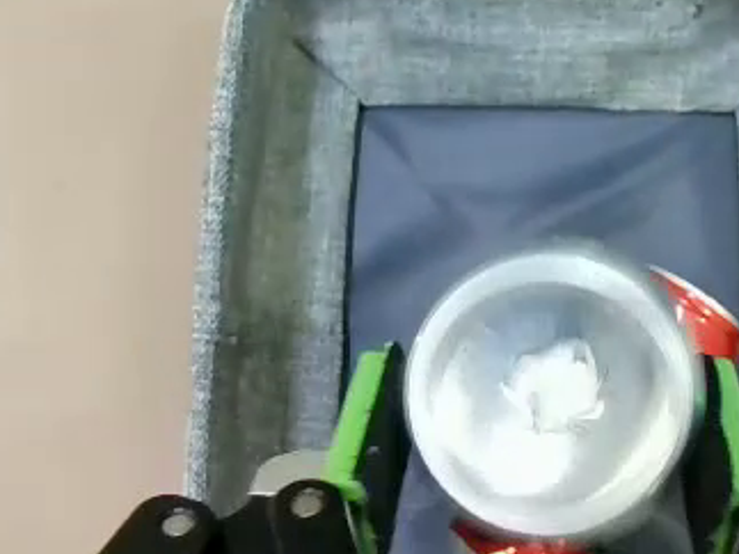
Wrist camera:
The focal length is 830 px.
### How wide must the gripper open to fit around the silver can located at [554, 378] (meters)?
0.045 meters

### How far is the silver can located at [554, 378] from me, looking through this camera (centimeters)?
12.8 centimeters

